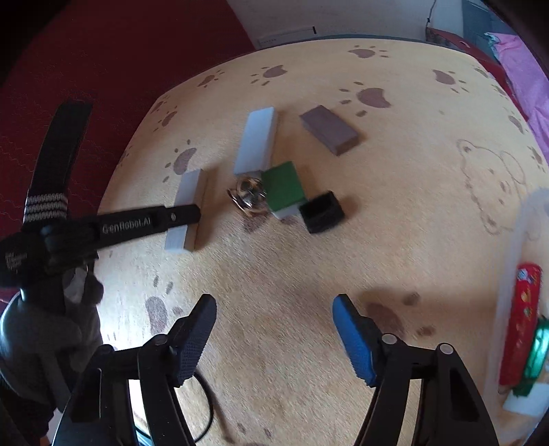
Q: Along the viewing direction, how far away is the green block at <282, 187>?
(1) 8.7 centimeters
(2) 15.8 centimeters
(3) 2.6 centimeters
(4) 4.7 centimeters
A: (2) 15.8 centimeters
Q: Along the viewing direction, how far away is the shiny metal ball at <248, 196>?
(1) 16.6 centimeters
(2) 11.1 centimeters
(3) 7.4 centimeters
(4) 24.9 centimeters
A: (1) 16.6 centimeters
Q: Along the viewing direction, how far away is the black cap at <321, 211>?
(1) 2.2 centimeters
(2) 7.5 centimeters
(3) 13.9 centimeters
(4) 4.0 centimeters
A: (3) 13.9 centimeters
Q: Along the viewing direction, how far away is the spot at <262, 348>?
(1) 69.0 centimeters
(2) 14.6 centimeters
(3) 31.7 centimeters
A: (2) 14.6 centimeters
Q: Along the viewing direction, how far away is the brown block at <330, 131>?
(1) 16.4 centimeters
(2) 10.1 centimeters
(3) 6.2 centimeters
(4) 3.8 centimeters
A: (1) 16.4 centimeters
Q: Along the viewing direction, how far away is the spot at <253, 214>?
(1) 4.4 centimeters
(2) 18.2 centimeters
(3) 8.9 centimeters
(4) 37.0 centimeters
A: (2) 18.2 centimeters
